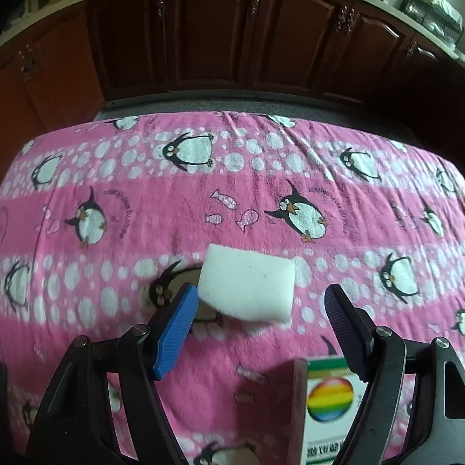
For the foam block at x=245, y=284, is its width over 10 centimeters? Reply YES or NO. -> NO
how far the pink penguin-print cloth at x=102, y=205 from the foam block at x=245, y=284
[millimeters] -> The pink penguin-print cloth at x=102, y=205 and the foam block at x=245, y=284 are 149 millimeters apart.
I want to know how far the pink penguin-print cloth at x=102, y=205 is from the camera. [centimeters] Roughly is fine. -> The depth of the pink penguin-print cloth at x=102, y=205 is 16 centimeters.
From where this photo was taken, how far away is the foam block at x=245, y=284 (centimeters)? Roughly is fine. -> Relative to the camera, the foam block at x=245, y=284 sits at a depth of 13 centimeters.
